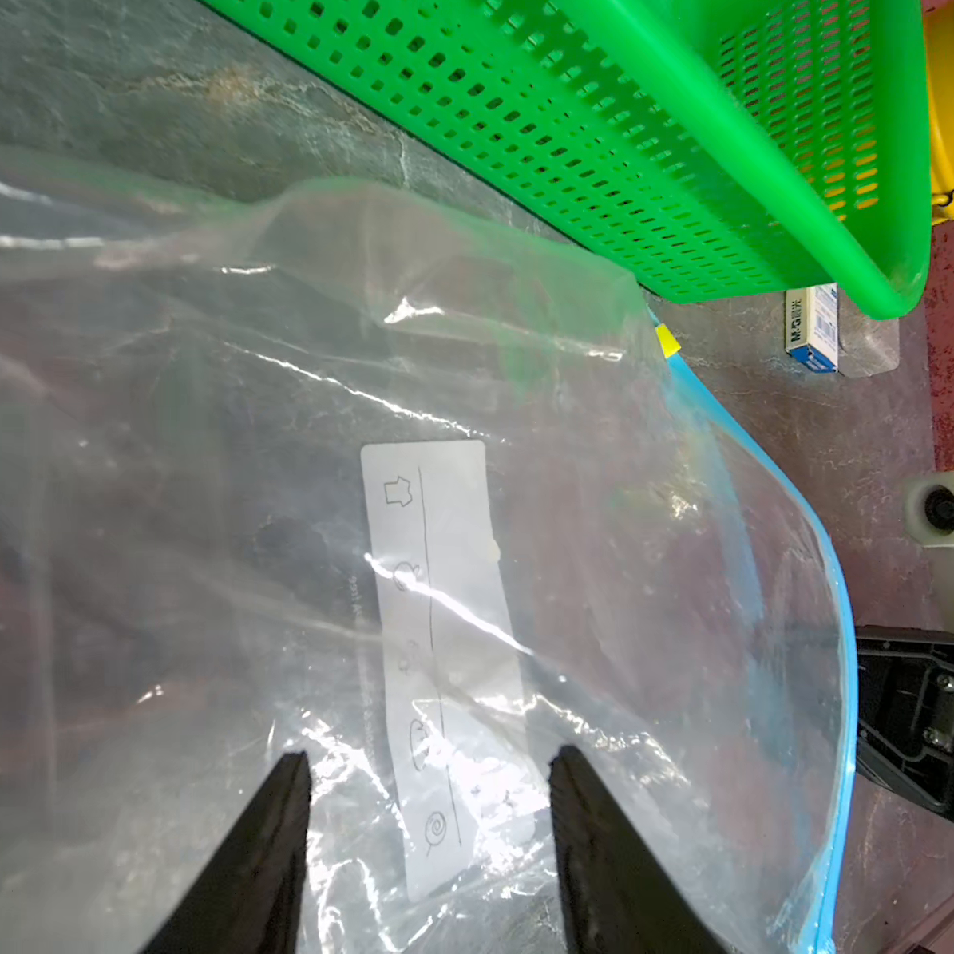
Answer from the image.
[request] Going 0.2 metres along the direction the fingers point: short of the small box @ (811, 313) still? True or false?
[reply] True.
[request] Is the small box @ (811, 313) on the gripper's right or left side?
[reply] It's right for the small box @ (811, 313).
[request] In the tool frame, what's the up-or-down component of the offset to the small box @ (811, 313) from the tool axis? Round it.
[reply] Estimate: 0.01 metres up.
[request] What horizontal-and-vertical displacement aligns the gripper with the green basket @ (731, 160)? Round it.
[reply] Roughly 0.08 metres to the right and 0.09 metres up.
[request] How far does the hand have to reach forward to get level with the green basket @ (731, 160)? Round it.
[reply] 0.11 metres ahead.
